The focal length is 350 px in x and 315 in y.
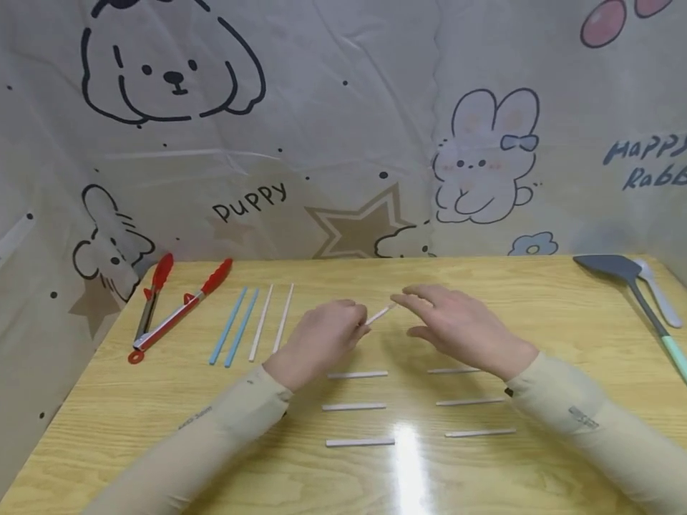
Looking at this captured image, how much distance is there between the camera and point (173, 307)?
0.63 m

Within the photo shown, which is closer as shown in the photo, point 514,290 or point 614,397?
point 614,397

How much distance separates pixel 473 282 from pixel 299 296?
0.32 m

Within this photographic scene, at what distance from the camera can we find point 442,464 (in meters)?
0.41

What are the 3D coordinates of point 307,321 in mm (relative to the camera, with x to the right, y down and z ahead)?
(-41, 82, 405)

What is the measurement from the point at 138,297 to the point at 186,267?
10.7 cm

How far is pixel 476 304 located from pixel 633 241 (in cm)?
44.2

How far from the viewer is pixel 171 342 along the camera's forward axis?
1.920 ft

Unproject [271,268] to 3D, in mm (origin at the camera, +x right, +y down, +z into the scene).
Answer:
(-142, 25, 697)

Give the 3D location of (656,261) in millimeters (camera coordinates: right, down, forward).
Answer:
(586, 9, 646)

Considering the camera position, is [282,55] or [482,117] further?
[482,117]

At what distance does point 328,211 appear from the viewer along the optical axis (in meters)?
0.61

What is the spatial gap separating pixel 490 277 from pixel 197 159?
21.60 inches

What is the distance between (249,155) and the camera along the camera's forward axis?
533 mm

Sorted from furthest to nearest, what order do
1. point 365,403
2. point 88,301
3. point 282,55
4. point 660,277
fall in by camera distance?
1. point 660,277
2. point 88,301
3. point 365,403
4. point 282,55

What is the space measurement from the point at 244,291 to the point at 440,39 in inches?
20.54

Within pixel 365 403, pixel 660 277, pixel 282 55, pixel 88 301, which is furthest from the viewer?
pixel 660 277

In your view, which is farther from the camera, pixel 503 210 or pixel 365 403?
pixel 503 210

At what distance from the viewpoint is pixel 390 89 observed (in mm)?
467

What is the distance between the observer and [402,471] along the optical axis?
412 mm

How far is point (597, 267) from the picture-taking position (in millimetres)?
643

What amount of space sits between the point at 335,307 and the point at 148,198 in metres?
0.41

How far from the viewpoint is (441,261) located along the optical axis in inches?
27.11
